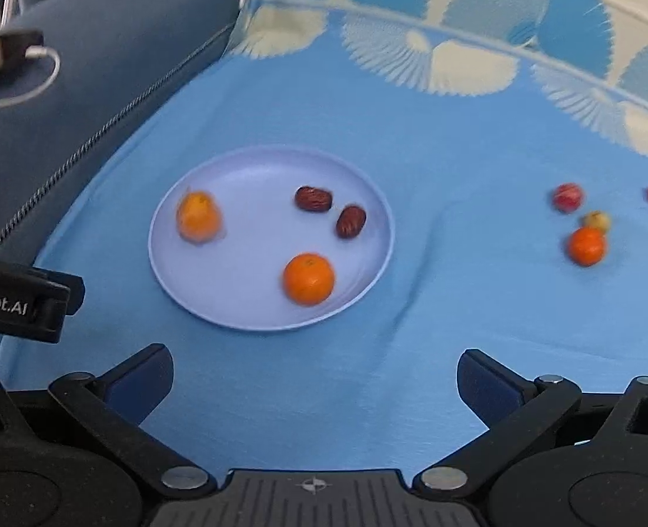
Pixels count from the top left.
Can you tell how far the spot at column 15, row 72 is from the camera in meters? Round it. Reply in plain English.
It's about 0.29 m away.

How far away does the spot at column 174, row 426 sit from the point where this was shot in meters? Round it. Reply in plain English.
The camera is 0.27 m from the spot at column 174, row 426.

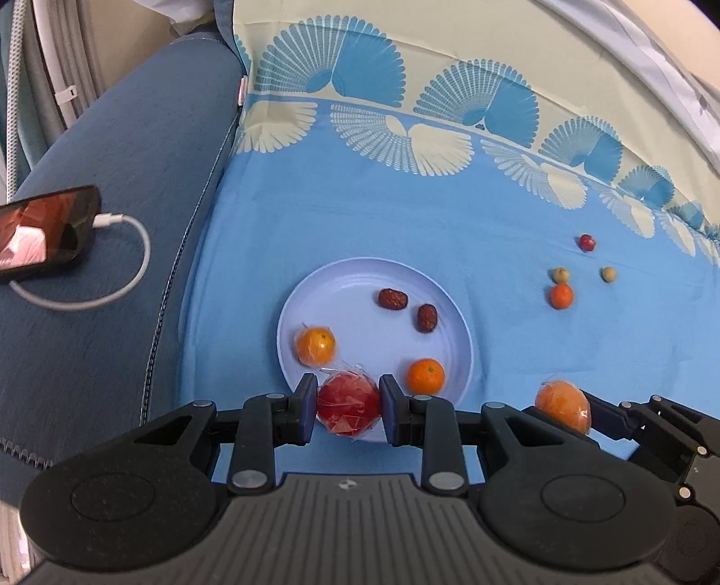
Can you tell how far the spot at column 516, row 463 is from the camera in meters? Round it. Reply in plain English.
It's about 0.06 m away.

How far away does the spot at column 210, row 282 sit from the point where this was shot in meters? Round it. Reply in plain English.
The camera is 0.34 m from the spot at column 210, row 282.

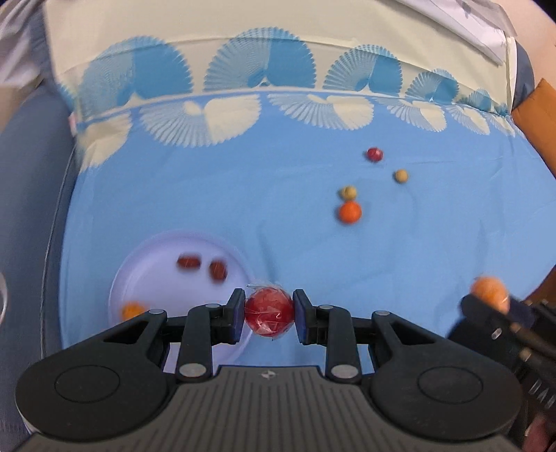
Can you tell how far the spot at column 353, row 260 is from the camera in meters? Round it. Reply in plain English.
It's about 0.38 m away.

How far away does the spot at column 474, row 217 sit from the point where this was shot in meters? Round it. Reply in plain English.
The camera is 0.45 m from the spot at column 474, row 217.

